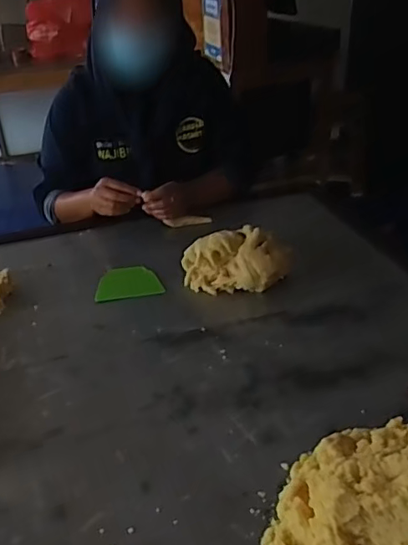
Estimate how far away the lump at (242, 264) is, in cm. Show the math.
Edge pixels: (180, 262), (289, 257)
Actual span ≈ 20.1 cm
Span in the image = √((289 − 180)² + (262 − 257)²) = 109 px
Focal length ≈ 550 px
Distance = focal length × actual span ÷ span in the image = 550 × 20.1 ÷ 109 = 101.4 cm
